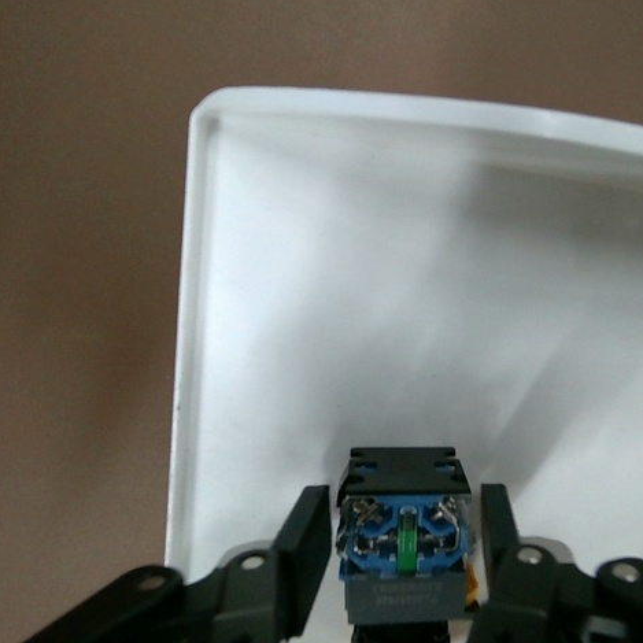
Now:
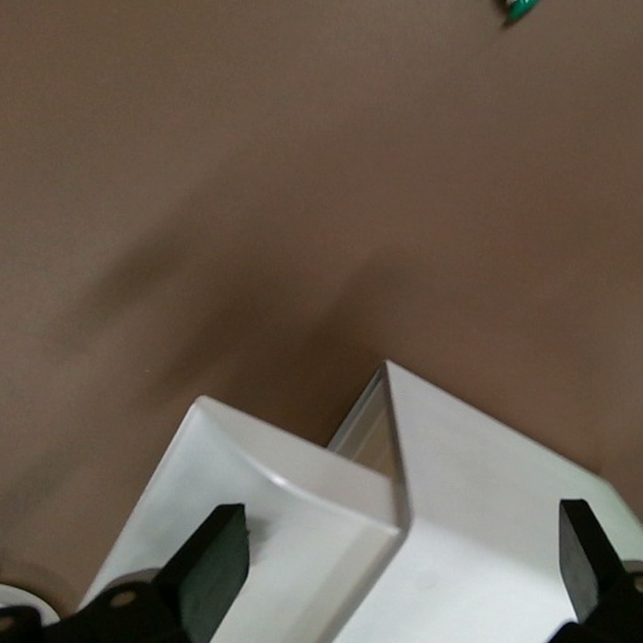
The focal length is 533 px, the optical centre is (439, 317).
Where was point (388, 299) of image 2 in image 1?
[510, 80]
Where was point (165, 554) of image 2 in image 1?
[270, 525]
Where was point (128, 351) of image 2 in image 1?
[162, 317]
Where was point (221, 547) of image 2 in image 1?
on the gripper
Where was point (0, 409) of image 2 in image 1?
[28, 473]
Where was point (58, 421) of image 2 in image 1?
[111, 465]
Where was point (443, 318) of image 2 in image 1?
[606, 80]
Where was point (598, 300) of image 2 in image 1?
out of view
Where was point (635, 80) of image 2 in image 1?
out of view
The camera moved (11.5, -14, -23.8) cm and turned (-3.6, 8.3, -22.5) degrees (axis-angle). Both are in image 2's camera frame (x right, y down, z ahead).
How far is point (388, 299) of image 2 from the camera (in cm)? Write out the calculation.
Same point in image 1: (510, 80)
Lens distortion: small
Without the rotation = (510, 80) rotated by (3.6, -8.3, 22.5) degrees = (527, 76)
Parallax in y = 76 - 299 = -223 px
Pixels from centre = 76 - 317 = -241 px
Depth = (focal length × move down - pixels from centre × move ahead) / parallax = (533 × (-14) - (-241) × (-23.8)) / (-223) = (-7462 - 5735.8) / (-223) = -13197.8 / (-223) = 59.2 cm
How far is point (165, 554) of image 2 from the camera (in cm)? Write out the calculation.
Same point in image 1: (270, 525)
Lens distortion: small
Without the rotation = (270, 525) rotated by (3.6, -8.3, 22.5) degrees = (121, 402)
Parallax in y = 402 - 554 = -152 px
Pixels from centre = 402 - 317 = 85 px
Depth = (focal length × move down - pixels from centre × move ahead) / parallax = (533 × (-14) - 85 × (-23.8)) / (-152) = (-7462 - (-2023)) / (-152) = -5439 / (-152) = 35.8 cm
